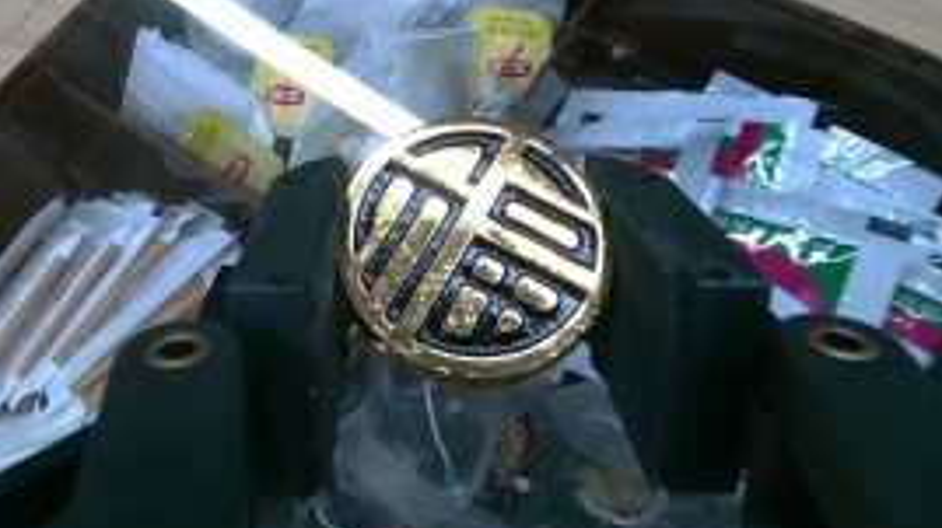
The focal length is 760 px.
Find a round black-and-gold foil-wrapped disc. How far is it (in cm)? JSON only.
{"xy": [471, 246], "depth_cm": 8.8}
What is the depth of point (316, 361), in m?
0.072
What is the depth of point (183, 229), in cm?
22.1
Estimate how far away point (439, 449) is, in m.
0.171
